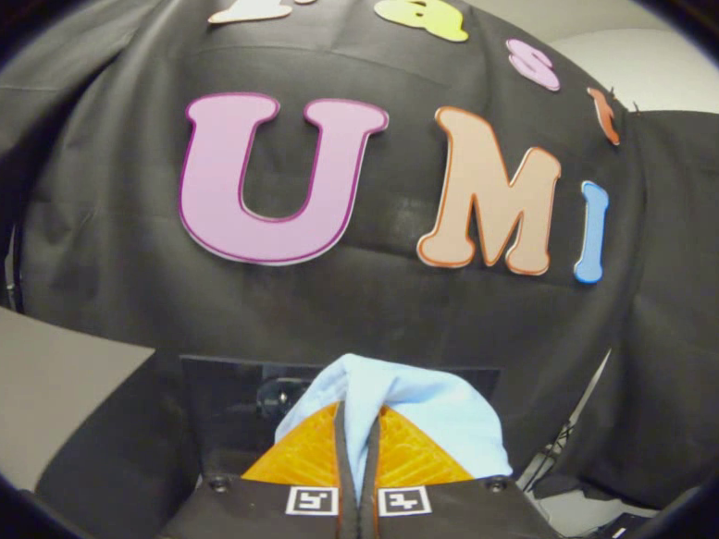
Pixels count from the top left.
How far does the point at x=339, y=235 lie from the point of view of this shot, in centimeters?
Close to 42.8 cm.

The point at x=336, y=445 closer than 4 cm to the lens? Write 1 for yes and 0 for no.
0

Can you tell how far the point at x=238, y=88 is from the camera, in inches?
14.6 in.

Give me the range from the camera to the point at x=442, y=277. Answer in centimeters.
I'd say 47.2 cm.

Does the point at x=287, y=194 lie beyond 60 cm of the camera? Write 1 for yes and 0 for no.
0

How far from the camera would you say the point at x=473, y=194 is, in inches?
It's 17.5 in away.

